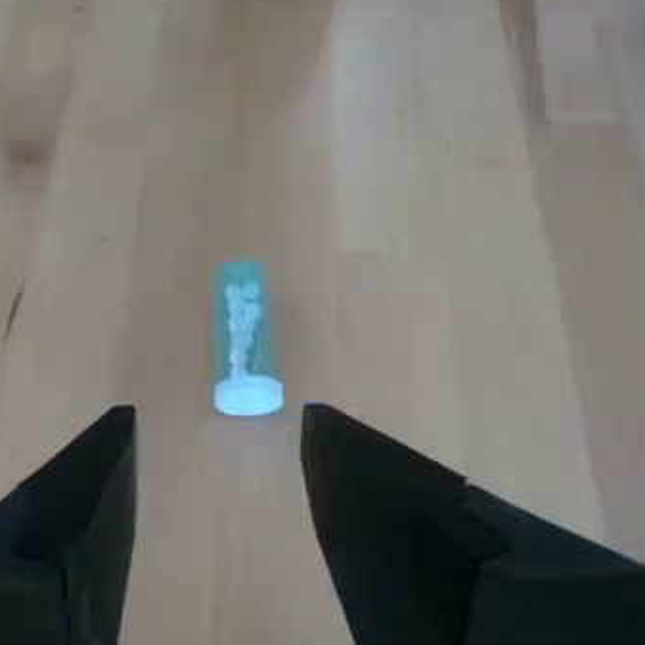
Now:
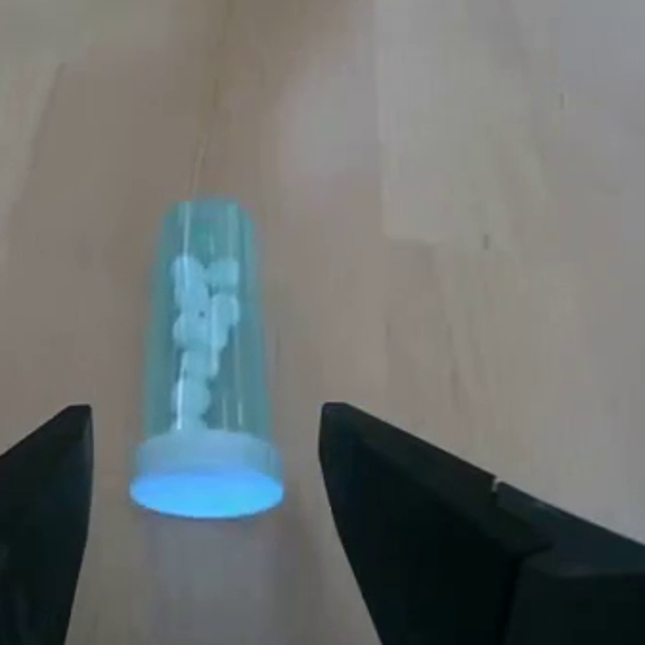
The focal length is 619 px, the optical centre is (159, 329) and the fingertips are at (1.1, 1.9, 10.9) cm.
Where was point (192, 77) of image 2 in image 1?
[225, 154]
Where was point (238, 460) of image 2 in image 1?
[263, 389]
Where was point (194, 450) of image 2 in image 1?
[244, 386]
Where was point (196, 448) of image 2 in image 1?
[242, 383]
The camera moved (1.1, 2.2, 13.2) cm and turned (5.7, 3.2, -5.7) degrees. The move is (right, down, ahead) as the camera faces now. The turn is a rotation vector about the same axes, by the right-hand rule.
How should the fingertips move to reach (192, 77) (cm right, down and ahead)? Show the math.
Match in image 1: (225, 154)
Lens distortion: small
With the camera's turn undone = (225, 154) rotated by (-5.7, -3.2, 5.7) degrees = (203, 225)
Parallax in y = 225 − 77 = 148 px
Pixels from centre = 225 − 329 = -104 px
Depth = (focal length × move down − pixels from centre × move ahead) / parallax = (619 × 2.2 − (-104) × 13.2) / 148 = (1361.8 − (-1372.8)) / 148 = 2734.6 / 148 = 18.5 cm
Right of the camera = (x − centre x) × depth / focal length = (192 − 159) × 18.5 / 619 = 1.0 cm
Down from the camera = (y − centre y) × depth / focal length = (77 − 329) × 18.5 / 619 = -7.5 cm
Offset = (right, down, depth) − fingertips = (1.0, -7.5, 18.5) − (1.1, 1.9, 10.9) = (-0.1, -9.4, 7.6) cm
Would the fingertips close on that exact spot? no
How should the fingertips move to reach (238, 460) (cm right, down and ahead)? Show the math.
Match in image 1: (263, 389)
Lens distortion: too large to triangulate
Depth by eye ≈ 9.8 cm
Right of the camera = (x − centre x) × depth / focal length = (238 − 159) × 9.8 / 619 = 1.3 cm
Down from the camera = (y − centre y) × depth / focal length = (460 − 329) × 9.8 / 619 = 2.1 cm
Offset = (right, down, depth) − fingertips = (1.3, 2.1, 9.8) − (1.1, 1.9, 10.9) = (0.2, 0.2, -1.1) cm
Would the fingertips close on that exact spot? yes
